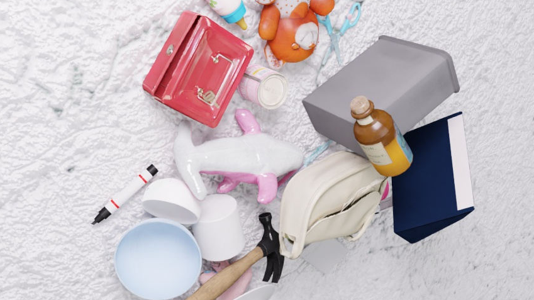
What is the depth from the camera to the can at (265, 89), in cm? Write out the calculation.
Opposite edges: (242, 76), (286, 97)
True size across the line of sight ≈ 8.7 cm
Size in the image = √((286 - 242)² + (97 - 76)²) = 49 px
Focal length ≈ 580 px
Depth = focal length × true size / size in the image = 580 × 8.7 / 49 = 103.0 cm
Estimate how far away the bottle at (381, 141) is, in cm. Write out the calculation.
Opposite edges: (355, 97), (401, 174)
True size across the line of sight ≈ 14.9 cm
Size in the image = √((401 - 355)² + (174 - 97)²) = 90 px
Depth = focal length × true size / size in the image = 580 × 14.9 / 90 = 96.0 cm
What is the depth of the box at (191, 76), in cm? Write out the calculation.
Opposite edges: (219, 25), (173, 109)
True size across the line of sight ≈ 15.8 cm
Size in the image = √((219 - 173)² + (109 - 25)²) = 96 px
Depth = focal length × true size / size in the image = 580 × 15.8 / 96 = 95.5 cm
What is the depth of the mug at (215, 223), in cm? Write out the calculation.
Opposite edges: (218, 194), (218, 261)
True size across the line of sight ≈ 12.6 cm
Size in the image = 261 - 194 = 67 px
Depth = focal length × true size / size in the image = 580 × 12.6 / 67 = 109.1 cm
